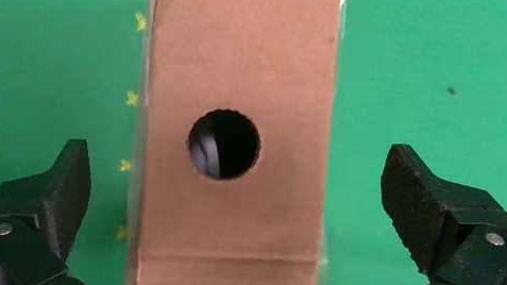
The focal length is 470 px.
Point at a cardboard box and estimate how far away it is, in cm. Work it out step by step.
Position in the image: (186, 252)
Opposite edges: (146, 100), (330, 116)
Span in the image = sqrt((330 - 146)**2 + (116 - 100)**2) = 185 px
Actual span ~ 5.2 cm
Depth = focal length * actual span / span in the image = 470 * 5.2 / 185 = 13.2 cm
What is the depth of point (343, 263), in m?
0.413
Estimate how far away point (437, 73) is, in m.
0.416
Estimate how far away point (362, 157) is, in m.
0.411
